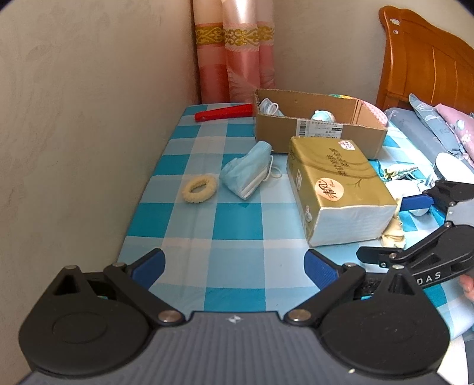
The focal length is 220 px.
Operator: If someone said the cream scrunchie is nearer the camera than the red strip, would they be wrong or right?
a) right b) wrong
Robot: a
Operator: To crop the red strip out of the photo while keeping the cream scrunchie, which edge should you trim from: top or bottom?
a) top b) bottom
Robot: a
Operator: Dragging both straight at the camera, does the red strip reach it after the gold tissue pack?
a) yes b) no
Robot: a
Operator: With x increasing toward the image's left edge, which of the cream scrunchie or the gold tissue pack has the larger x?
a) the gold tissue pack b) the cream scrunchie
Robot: b
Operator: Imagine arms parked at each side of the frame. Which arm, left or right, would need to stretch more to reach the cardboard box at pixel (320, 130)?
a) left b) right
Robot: a
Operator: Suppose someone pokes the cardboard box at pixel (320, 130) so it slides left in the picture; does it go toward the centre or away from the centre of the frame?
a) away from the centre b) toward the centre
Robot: b
